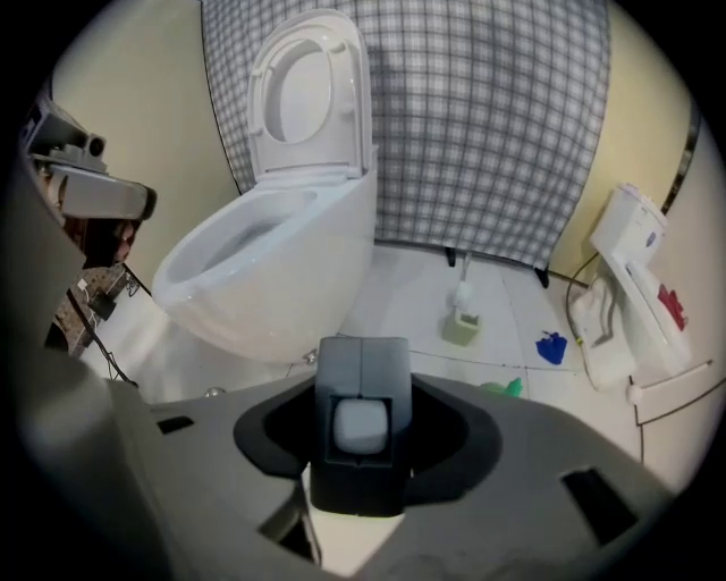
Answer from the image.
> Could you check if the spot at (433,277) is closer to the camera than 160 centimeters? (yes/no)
yes
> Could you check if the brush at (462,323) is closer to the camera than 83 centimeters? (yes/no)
yes
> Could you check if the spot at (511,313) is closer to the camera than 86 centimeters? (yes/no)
yes
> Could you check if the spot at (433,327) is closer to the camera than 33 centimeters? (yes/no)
no
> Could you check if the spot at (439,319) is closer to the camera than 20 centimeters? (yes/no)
no
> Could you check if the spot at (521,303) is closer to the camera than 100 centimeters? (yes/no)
yes
